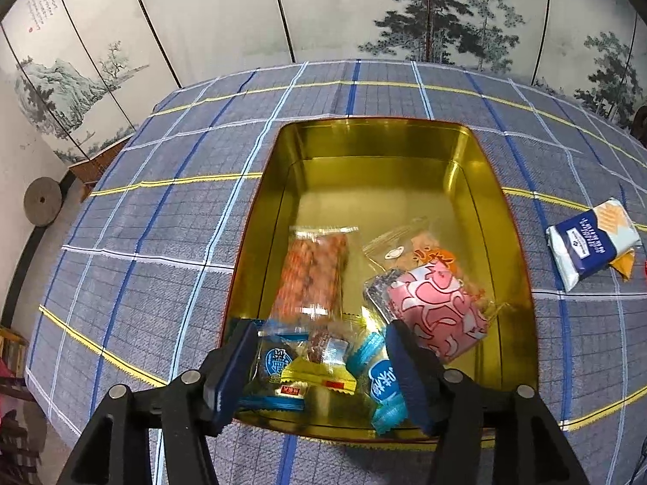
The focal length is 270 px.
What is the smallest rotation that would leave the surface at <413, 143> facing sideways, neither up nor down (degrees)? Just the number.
0

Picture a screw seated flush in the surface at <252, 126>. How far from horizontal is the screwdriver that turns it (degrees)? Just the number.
90

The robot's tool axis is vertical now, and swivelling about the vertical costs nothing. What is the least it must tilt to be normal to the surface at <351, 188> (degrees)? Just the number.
1

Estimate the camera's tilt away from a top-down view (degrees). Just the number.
33

